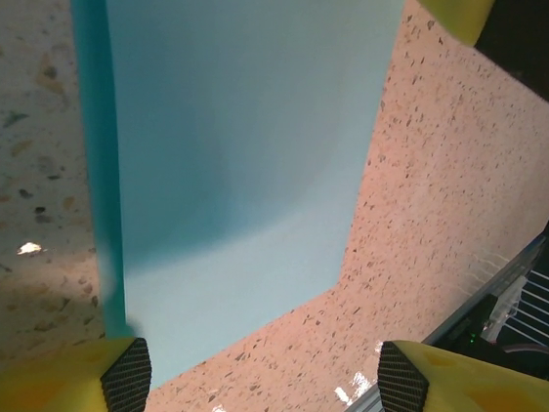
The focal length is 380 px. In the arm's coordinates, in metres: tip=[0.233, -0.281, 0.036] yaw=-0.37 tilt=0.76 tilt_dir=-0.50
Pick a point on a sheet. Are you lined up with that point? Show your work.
Sheet: pixel (240, 149)
Where the gripper would land if it went straight down: (200, 298)
Error right in the image ≈ 0.016 m
Error up in the image ≈ 0.041 m
Image right, in the arm's axes = (cos(yaw), sin(yaw)) = (cos(-0.37), sin(-0.37)) = (0.932, -0.362)
Image up, in the arm's axes = (-sin(yaw), cos(yaw)) = (0.362, 0.932)
Move = error right · image right + error up · image up = 0.016 · (0.932, -0.362) + 0.041 · (0.362, 0.932) = (0.030, 0.032) m
New position = tip + move = (0.233, -0.281) + (0.030, 0.032) = (0.263, -0.249) m
Distance to move = √(0.030² + 0.032²) = 0.044 m
Lined up (within 0.02 m)? 0.044 ≥ 0.02, so no
